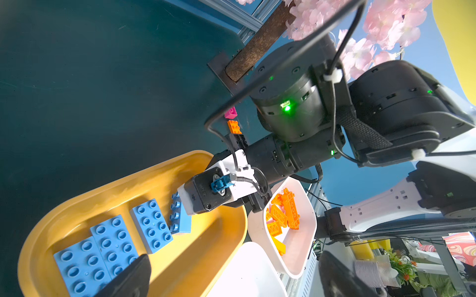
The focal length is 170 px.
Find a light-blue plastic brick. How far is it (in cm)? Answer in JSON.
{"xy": [111, 235], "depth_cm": 19.7}
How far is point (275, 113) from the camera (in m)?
0.142
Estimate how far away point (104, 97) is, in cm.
26.2
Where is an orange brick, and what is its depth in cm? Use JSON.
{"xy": [278, 214], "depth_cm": 45.7}
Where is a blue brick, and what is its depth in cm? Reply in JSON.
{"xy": [146, 213], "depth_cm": 23.1}
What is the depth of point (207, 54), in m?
0.507
